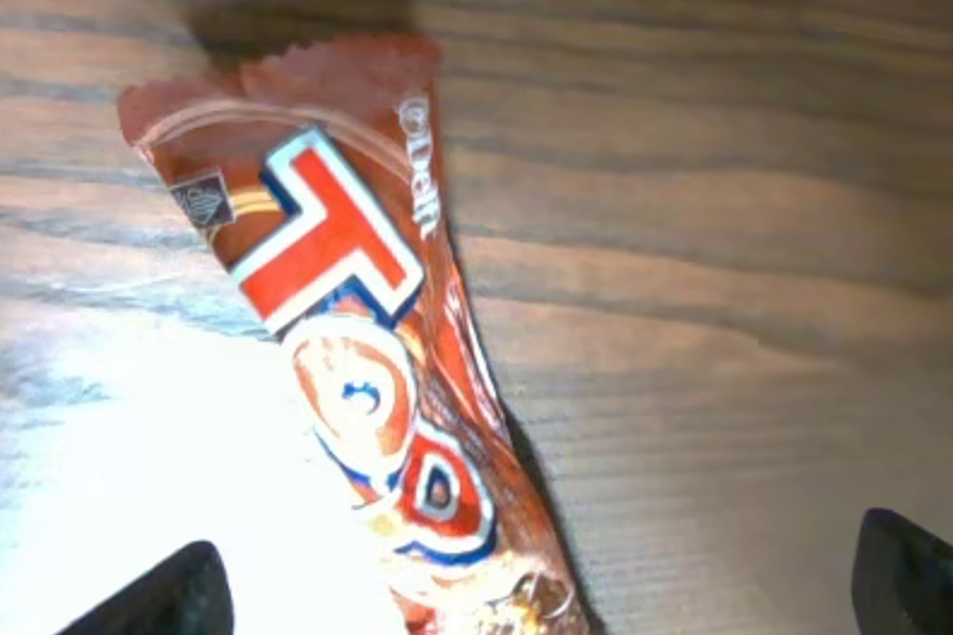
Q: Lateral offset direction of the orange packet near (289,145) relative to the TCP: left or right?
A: Left
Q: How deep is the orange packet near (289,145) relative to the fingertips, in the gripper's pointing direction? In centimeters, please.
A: Around 4.5 cm
